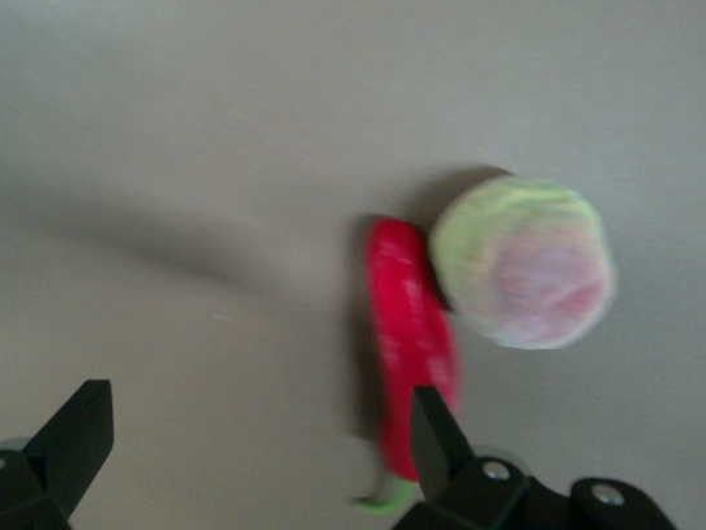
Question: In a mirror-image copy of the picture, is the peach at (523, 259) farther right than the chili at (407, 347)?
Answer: no

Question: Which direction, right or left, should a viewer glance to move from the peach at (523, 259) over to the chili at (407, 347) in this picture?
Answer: left

